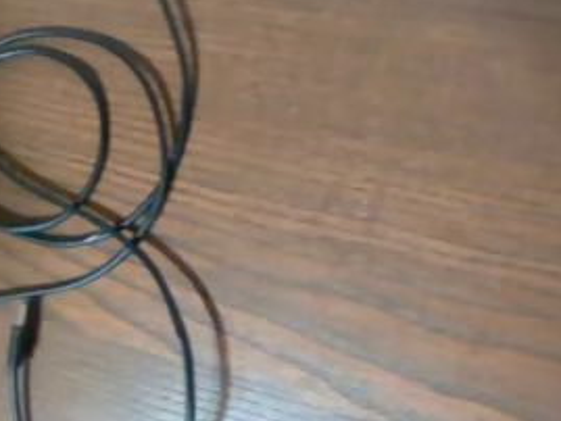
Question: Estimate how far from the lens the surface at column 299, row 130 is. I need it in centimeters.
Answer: 34.3 cm

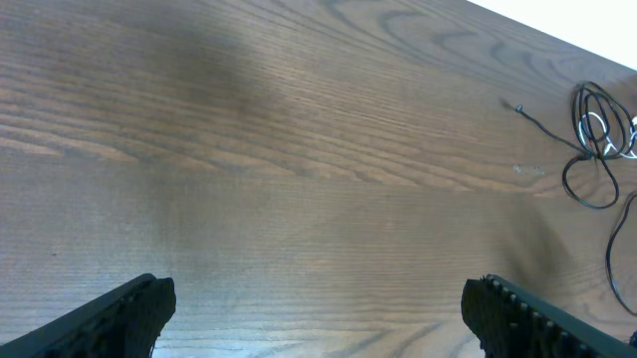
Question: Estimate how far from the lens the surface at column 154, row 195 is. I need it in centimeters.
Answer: 31.1 cm

